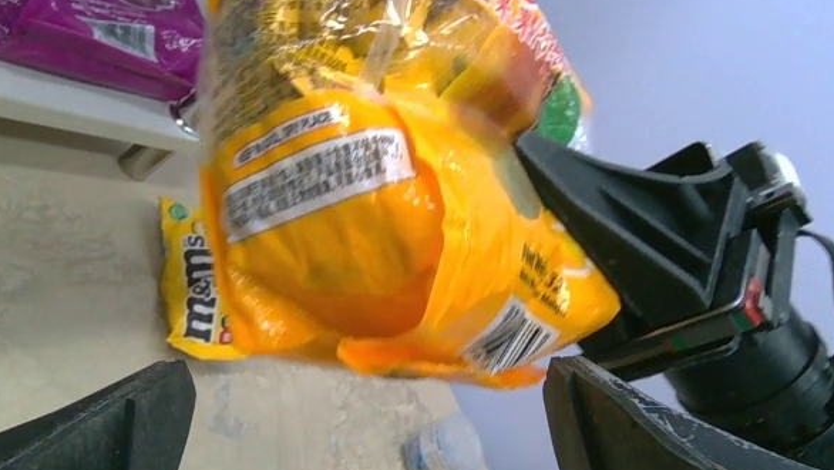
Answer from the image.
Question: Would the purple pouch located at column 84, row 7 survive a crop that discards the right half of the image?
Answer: Yes.

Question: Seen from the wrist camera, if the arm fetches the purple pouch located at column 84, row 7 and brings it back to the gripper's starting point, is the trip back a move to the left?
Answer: No.

